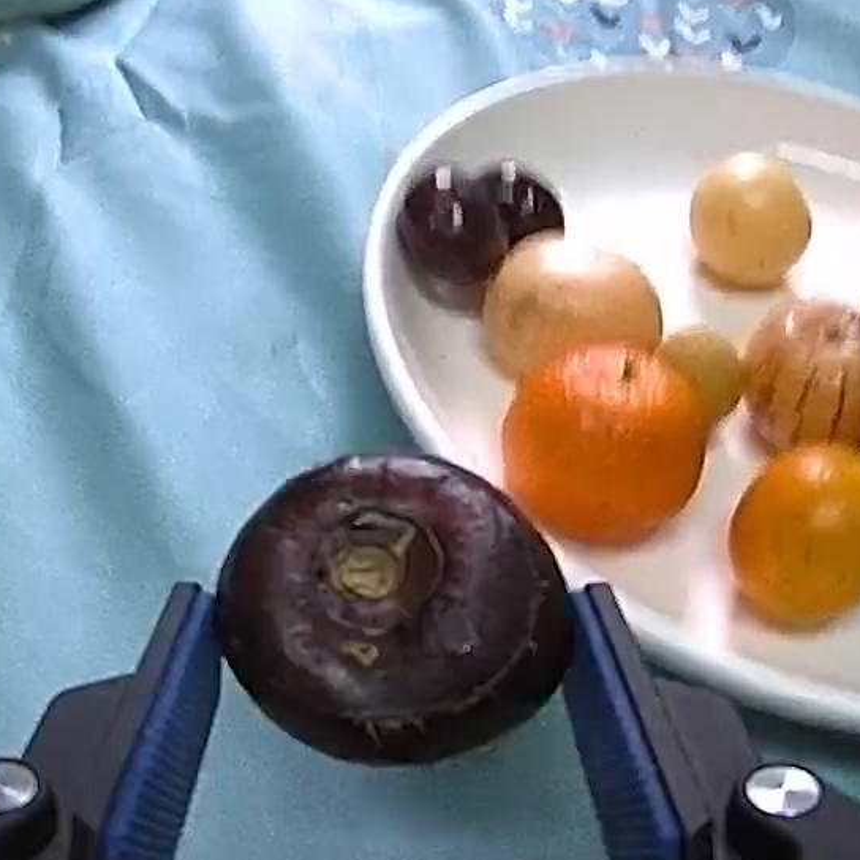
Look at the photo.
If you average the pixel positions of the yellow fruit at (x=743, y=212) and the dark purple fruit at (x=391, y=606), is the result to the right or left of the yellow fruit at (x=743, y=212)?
left
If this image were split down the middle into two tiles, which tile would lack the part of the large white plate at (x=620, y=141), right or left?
left
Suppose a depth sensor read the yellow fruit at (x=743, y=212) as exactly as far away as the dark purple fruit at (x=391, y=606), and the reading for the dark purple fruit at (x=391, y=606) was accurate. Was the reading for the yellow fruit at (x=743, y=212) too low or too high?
too low
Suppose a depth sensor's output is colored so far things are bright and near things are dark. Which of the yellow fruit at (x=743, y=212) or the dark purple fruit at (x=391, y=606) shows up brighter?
the yellow fruit
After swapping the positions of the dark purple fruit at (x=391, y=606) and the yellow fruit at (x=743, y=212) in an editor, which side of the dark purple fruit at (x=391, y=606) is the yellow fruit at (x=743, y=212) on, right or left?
left
